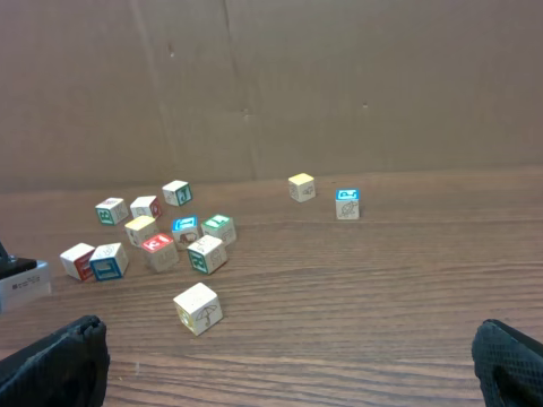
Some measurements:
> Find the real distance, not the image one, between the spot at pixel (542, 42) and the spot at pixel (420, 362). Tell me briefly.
Straight line: 0.477 m.
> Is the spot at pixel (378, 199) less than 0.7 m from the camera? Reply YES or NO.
YES
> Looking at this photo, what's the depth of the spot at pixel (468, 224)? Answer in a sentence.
The camera is 0.429 m from the spot at pixel (468, 224).
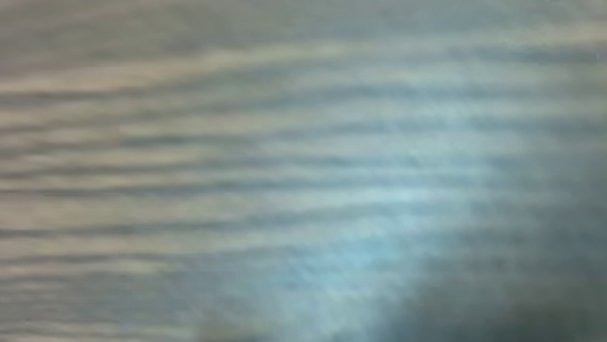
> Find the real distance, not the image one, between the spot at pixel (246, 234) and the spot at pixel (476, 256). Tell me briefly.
Straight line: 0.055 m.
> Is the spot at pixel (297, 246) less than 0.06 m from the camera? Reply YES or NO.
NO
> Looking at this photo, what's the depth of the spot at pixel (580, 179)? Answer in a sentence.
The camera is 0.142 m from the spot at pixel (580, 179).
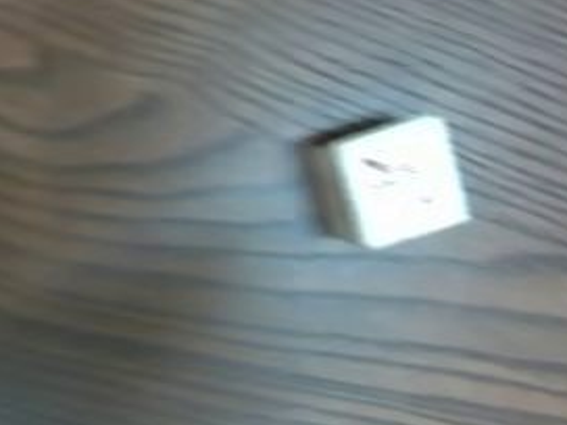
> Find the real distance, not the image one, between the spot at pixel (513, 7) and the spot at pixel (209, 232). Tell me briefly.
Straight line: 0.120 m.
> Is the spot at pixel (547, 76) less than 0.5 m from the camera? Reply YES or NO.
YES
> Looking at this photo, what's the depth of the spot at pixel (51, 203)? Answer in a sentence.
The camera is 0.206 m from the spot at pixel (51, 203).
